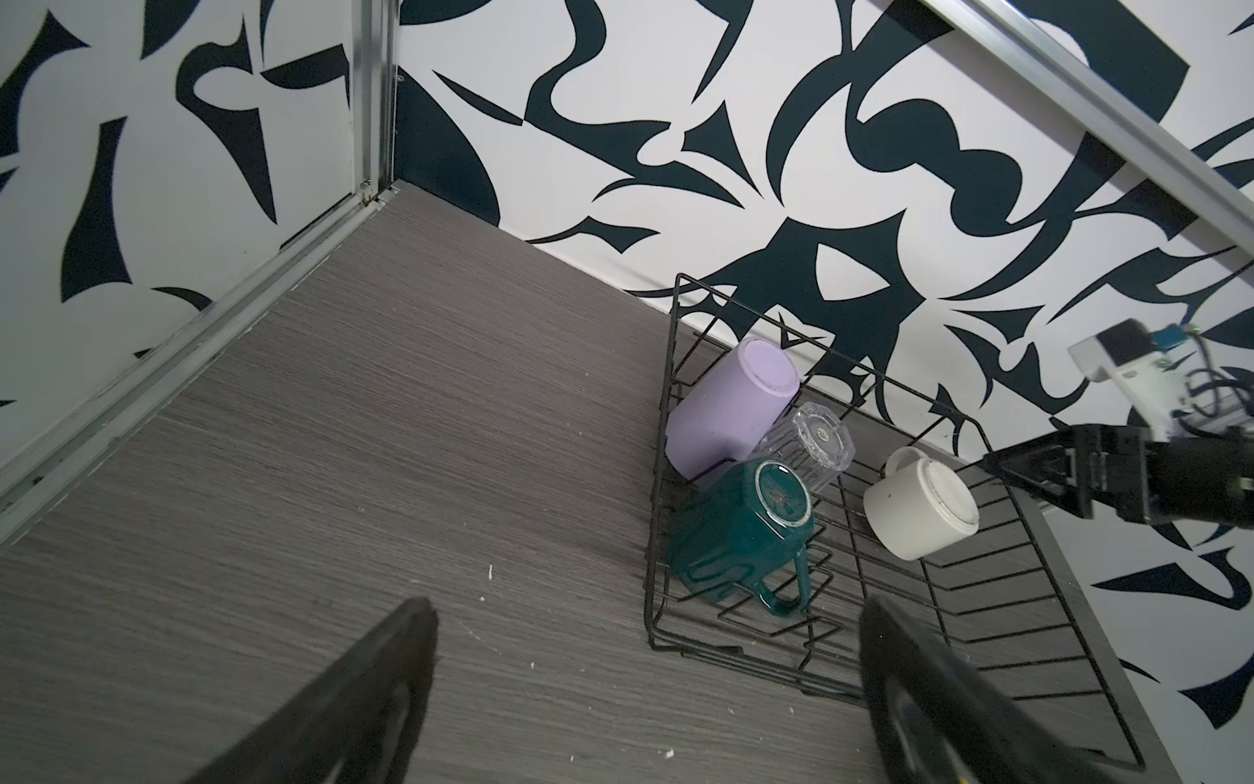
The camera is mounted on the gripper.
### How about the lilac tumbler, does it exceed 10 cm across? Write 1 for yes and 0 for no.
0

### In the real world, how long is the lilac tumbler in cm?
14.4 cm.

